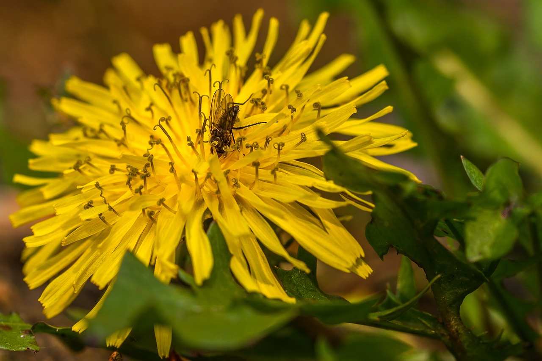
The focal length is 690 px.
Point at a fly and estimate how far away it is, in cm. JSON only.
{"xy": [222, 120], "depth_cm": 7.2}
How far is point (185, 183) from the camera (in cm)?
6.9
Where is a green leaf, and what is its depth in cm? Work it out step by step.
Pixel: (189, 307)
Endpoints: (106, 299), (294, 315)
Apparent size = √((294 − 106)² + (315 − 299)²) = 189 px
True size ≈ 1.5 cm
Depth = focal length × true size ÷ apparent size = 690 × 1.5 ÷ 189 = 5.5 cm
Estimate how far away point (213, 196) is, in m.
0.068
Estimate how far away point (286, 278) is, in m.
0.067
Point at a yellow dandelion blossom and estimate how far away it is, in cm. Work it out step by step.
Pixel: (200, 164)
Endpoints: (13, 224), (390, 108)
Apparent size = √((390 − 13)² + (224 − 108)²) = 394 px
True size ≈ 4.1 cm
Depth = focal length × true size ÷ apparent size = 690 × 4.1 ÷ 394 = 7.2 cm
